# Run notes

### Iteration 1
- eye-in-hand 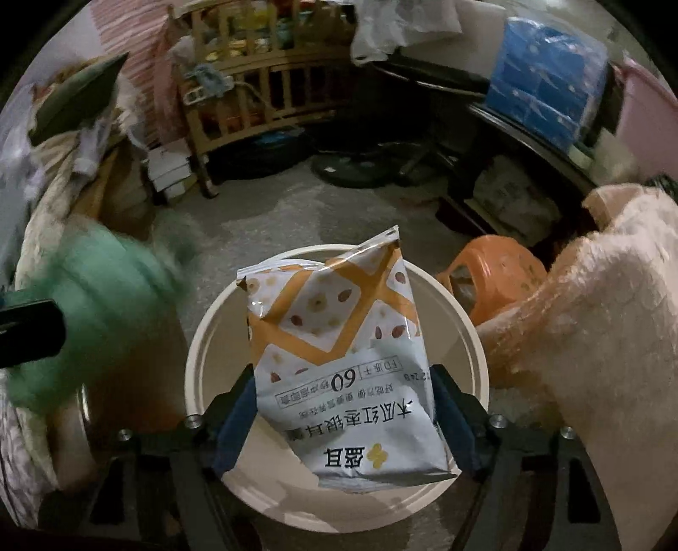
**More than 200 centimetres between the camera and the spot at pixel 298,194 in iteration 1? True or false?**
False.


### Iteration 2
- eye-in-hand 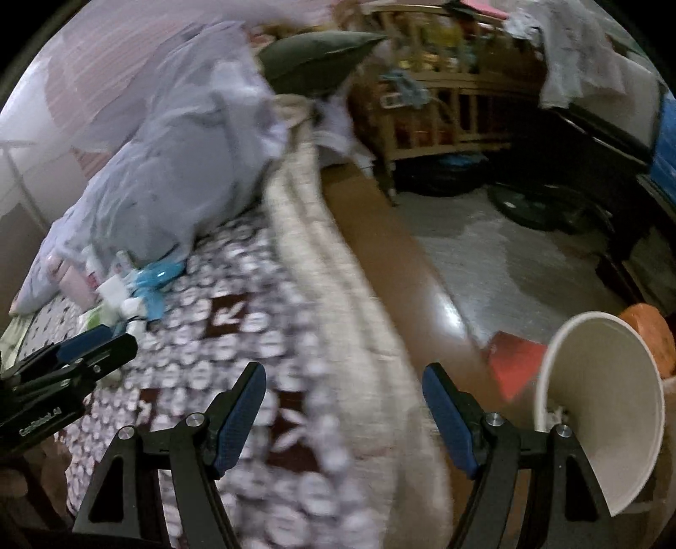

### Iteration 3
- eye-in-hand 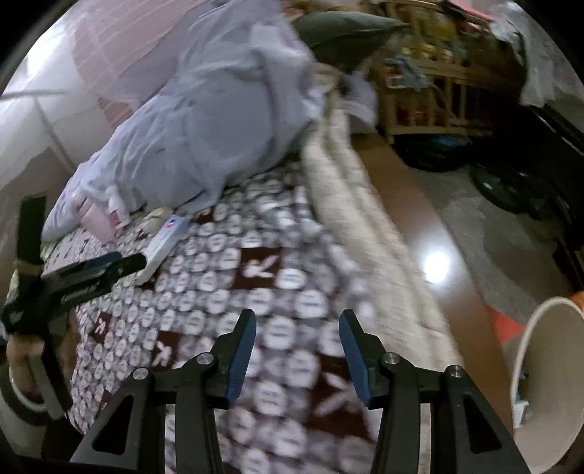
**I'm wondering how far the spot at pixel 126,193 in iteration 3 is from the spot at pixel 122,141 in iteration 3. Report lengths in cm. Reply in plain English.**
The distance of the spot at pixel 122,141 in iteration 3 from the spot at pixel 126,193 in iteration 3 is about 13.2 centimetres.

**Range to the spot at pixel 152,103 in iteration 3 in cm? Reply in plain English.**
Seen from the camera, the spot at pixel 152,103 in iteration 3 lies at a depth of 32.7 centimetres.

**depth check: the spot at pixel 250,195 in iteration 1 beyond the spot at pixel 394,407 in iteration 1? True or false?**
True.

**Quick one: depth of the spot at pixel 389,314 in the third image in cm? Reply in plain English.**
The z-distance from the camera to the spot at pixel 389,314 in the third image is 12.6 centimetres.

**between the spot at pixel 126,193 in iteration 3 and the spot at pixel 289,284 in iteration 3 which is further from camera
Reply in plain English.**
In terms of distance to the camera, between the spot at pixel 126,193 in iteration 3 and the spot at pixel 289,284 in iteration 3 the larger belongs to the spot at pixel 126,193 in iteration 3.

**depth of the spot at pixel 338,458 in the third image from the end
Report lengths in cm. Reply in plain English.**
Relative to the camera, the spot at pixel 338,458 in the third image from the end sits at a depth of 9.4 centimetres.

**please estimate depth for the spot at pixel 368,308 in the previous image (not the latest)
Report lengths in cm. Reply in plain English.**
The z-distance from the camera to the spot at pixel 368,308 in the previous image (not the latest) is 17.3 centimetres.

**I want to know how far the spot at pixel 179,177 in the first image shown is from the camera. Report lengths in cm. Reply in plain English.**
From the lens, the spot at pixel 179,177 in the first image shown is about 83.2 centimetres away.

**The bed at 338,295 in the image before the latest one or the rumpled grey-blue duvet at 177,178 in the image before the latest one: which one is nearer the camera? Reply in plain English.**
Of the two, the bed at 338,295 in the image before the latest one and the rumpled grey-blue duvet at 177,178 in the image before the latest one, the one nearest the camera is the bed.

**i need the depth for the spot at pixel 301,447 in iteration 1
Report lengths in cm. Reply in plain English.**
The spot at pixel 301,447 in iteration 1 is at a depth of 10.1 centimetres.

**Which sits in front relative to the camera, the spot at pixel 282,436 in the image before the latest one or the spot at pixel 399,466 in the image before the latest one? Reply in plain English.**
Of the spot at pixel 282,436 in the image before the latest one and the spot at pixel 399,466 in the image before the latest one, the shallower in depth is the spot at pixel 399,466 in the image before the latest one.

